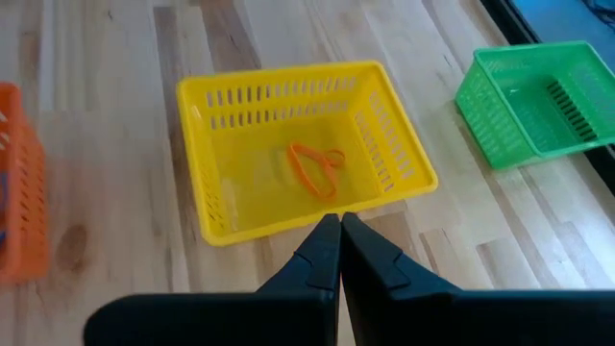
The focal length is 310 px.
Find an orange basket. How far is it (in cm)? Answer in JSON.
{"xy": [24, 245], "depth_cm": 16.7}
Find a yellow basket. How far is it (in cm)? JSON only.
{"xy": [328, 107], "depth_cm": 26.6}
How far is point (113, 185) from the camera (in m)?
0.219
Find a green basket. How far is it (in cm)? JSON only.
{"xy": [534, 99], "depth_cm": 34.8}
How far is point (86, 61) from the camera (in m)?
0.256
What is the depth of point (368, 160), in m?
0.266
